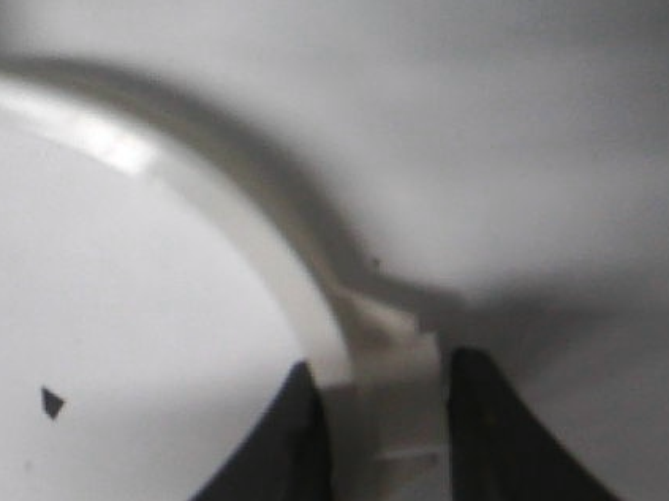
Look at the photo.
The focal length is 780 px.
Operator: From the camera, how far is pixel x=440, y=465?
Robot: 137 mm.
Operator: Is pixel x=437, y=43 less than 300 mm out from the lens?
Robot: Yes.
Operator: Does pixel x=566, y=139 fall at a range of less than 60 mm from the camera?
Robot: No.
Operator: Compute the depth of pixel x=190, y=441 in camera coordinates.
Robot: 141 mm.
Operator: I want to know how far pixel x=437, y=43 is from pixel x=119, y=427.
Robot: 86 mm.
